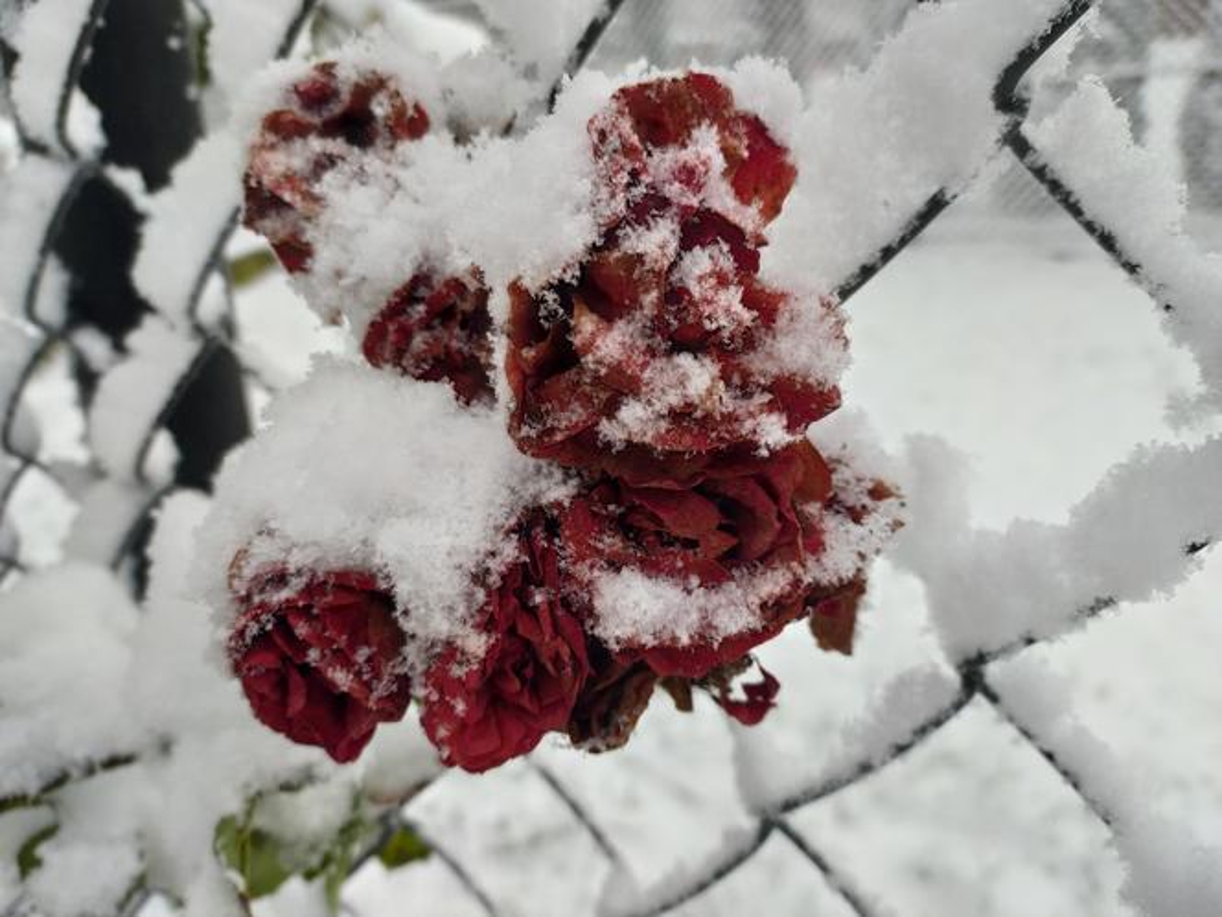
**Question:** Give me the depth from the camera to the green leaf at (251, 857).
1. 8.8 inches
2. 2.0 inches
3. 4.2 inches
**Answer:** 1

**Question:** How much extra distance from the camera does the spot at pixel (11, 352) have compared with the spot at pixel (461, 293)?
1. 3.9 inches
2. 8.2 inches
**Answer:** 1

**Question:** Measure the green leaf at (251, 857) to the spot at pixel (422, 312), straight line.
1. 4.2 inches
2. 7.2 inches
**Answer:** 1

